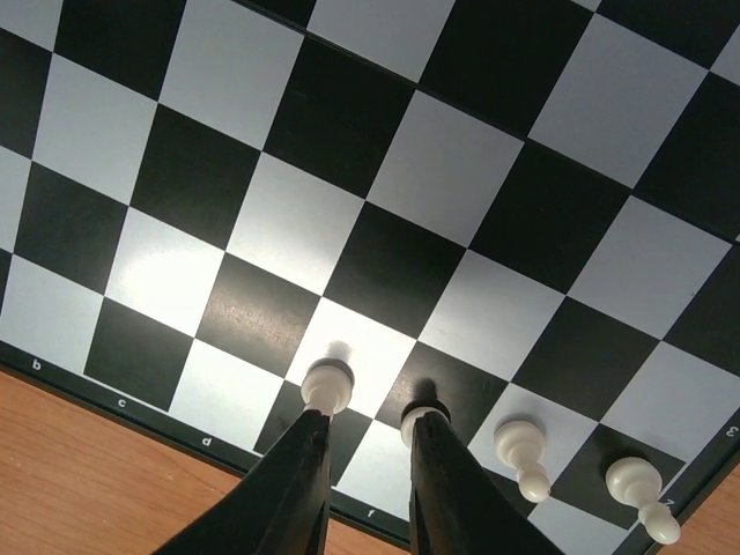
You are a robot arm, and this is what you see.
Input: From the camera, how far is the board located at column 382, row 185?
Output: approximately 0.124 meters
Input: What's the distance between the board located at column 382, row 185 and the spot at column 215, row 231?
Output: approximately 0.051 meters
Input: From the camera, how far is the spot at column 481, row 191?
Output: approximately 0.122 meters
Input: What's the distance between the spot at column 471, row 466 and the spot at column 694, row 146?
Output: approximately 0.103 meters
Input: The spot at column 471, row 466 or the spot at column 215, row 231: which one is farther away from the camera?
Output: the spot at column 215, row 231
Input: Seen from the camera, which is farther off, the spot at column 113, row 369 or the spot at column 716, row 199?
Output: the spot at column 113, row 369
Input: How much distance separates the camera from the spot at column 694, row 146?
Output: approximately 0.114 meters
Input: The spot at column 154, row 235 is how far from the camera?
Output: approximately 0.135 meters
